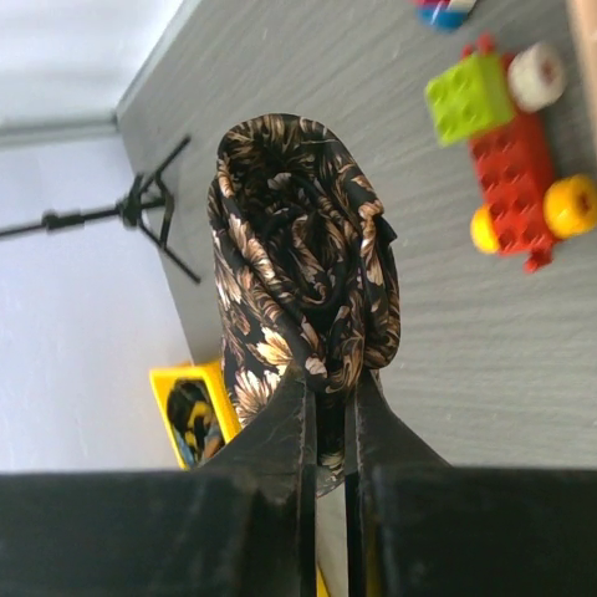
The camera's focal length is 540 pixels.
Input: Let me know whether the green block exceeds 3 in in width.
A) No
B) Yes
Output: A
